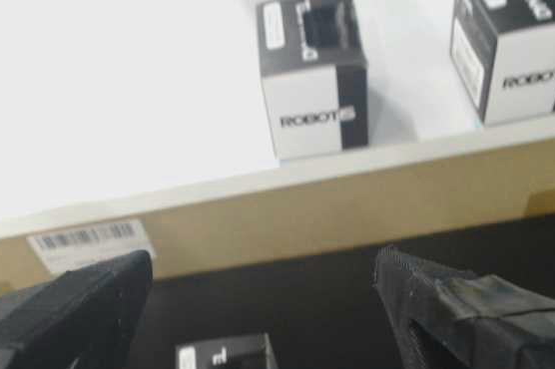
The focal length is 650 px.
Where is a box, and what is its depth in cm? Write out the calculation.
Position in the image: (311, 54)
Opposite edges: (263, 82), (366, 73)
Apparent size = √((366 - 263)² + (82 - 73)²) = 103 px
True size ≈ 4.6 cm
Depth = focal length · true size / apparent size = 650 · 4.6 / 103 = 29.0 cm
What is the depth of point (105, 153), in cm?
35.7
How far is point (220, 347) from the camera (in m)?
0.334
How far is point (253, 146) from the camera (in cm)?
34.3
